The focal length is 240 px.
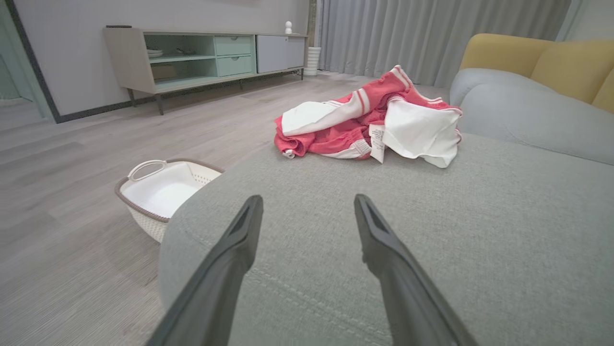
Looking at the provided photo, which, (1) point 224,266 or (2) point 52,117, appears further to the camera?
(2) point 52,117

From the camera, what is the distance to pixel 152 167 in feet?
3.509

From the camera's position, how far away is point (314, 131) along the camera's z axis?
1.177ft

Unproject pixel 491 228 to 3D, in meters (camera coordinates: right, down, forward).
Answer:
(0.178, 0.043, 0.222)

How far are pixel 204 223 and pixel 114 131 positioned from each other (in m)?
1.505

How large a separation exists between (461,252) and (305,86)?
2.684 m

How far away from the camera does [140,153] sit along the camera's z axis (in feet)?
3.674

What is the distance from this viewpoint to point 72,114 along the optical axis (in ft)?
4.616

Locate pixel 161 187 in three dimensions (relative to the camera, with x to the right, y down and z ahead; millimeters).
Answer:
(-458, 10, 731)

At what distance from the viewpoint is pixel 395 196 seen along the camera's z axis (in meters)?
0.262

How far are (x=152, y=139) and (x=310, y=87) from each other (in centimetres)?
184.4

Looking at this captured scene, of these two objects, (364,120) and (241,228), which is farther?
(364,120)

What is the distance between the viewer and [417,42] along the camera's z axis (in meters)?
3.139

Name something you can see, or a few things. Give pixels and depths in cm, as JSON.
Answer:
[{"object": "low cabinet", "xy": [201, 53], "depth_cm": 178.9}]

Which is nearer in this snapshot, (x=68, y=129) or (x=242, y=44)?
(x=68, y=129)

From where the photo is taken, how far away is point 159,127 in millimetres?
1391

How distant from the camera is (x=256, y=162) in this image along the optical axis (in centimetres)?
33.3

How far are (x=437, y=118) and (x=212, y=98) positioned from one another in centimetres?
205.6
